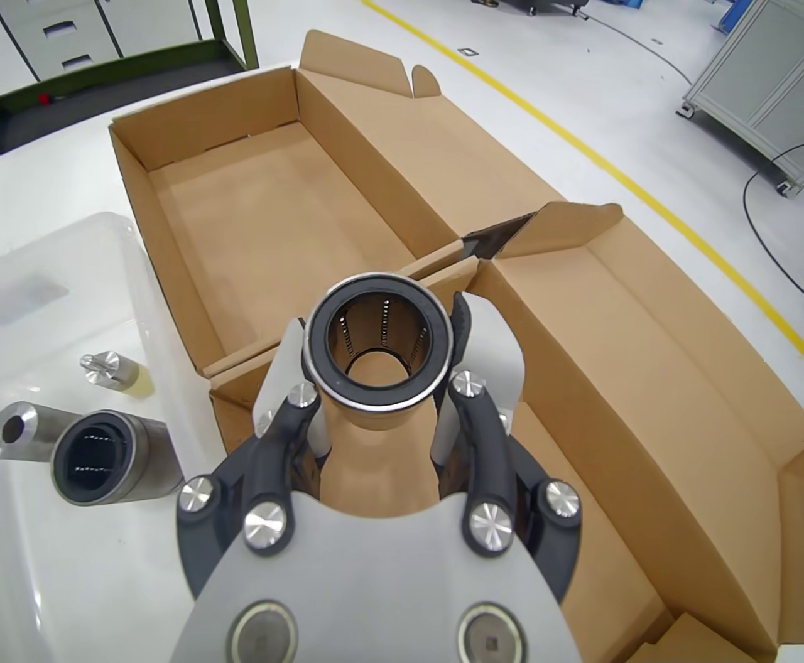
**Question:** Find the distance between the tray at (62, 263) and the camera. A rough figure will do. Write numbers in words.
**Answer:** Twenty centimetres.

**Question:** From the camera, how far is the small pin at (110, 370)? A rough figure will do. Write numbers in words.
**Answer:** Twenty centimetres.

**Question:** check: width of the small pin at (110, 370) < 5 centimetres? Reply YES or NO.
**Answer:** YES.

